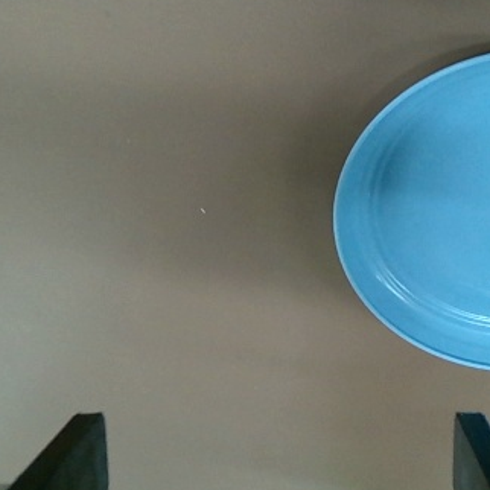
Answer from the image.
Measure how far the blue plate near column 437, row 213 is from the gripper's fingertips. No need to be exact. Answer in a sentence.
Right now, the blue plate near column 437, row 213 is 19 cm from the gripper tips.
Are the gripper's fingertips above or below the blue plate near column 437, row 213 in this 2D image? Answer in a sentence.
The gripper's fingertips appear below the blue plate near column 437, row 213 in the 2D image.
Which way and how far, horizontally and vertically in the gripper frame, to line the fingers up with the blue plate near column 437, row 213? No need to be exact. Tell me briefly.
Go 8 cm to the right and 4 cm up.
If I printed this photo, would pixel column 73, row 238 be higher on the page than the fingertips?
Yes.
